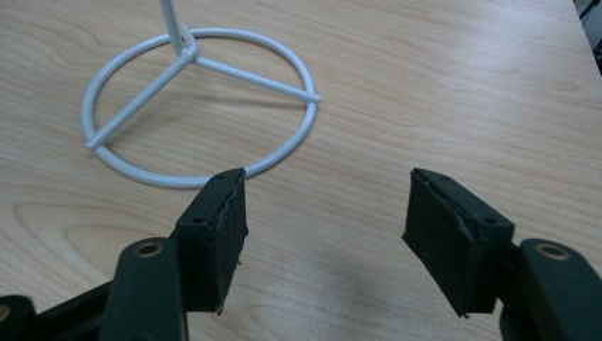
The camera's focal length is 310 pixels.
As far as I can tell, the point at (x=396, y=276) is 13.3cm from the camera.
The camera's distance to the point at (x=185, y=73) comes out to 20.0cm.
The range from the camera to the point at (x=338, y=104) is 19.3cm.
